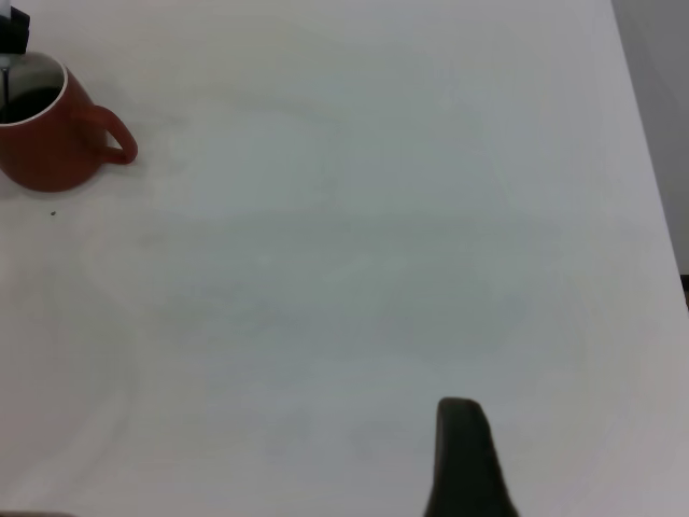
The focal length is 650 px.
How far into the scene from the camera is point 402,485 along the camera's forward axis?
1.491ft

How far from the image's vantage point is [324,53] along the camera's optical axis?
66.7cm

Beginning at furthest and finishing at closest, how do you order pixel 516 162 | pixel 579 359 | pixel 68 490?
1. pixel 516 162
2. pixel 579 359
3. pixel 68 490

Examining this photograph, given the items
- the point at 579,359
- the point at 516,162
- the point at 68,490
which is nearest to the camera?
the point at 68,490

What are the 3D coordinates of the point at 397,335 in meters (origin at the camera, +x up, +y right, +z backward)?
(-0.056, 0.046, -0.512)

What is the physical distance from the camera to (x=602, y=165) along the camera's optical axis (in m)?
0.596

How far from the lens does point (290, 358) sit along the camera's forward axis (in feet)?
1.645

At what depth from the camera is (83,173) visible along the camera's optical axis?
577 millimetres

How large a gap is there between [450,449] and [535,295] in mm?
449

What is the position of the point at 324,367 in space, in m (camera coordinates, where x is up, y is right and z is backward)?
(-0.079, -0.011, -0.498)

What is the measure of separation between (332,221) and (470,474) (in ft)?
1.556

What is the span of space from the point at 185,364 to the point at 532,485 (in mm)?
264

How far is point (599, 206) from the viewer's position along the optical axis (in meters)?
0.573

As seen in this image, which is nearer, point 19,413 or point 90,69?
point 19,413

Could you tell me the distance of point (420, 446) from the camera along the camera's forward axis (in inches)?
18.43

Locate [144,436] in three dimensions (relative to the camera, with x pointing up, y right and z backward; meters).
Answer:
(-0.124, -0.139, -0.472)

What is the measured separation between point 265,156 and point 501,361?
27.6 centimetres

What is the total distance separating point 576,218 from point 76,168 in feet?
1.415

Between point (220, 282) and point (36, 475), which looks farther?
point (220, 282)

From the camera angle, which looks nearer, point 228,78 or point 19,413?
point 19,413

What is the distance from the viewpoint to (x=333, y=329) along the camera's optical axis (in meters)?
0.514

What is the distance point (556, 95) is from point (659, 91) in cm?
20.8

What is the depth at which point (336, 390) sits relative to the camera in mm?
489
